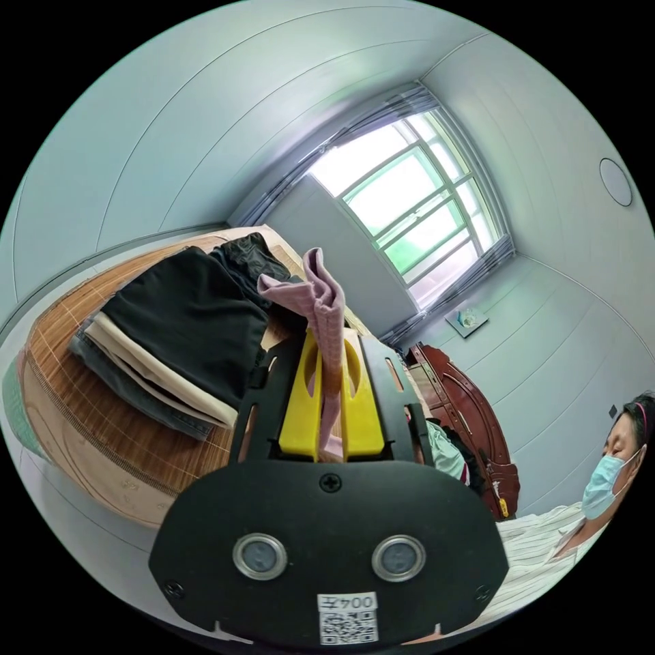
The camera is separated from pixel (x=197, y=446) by 25.9 cm.
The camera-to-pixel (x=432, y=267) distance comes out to 281.4 cm.
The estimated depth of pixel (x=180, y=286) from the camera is 34.5 cm.
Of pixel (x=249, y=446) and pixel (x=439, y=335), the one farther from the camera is pixel (x=439, y=335).
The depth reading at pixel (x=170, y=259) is 33.2 cm.
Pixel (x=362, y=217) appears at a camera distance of 243.0 cm.
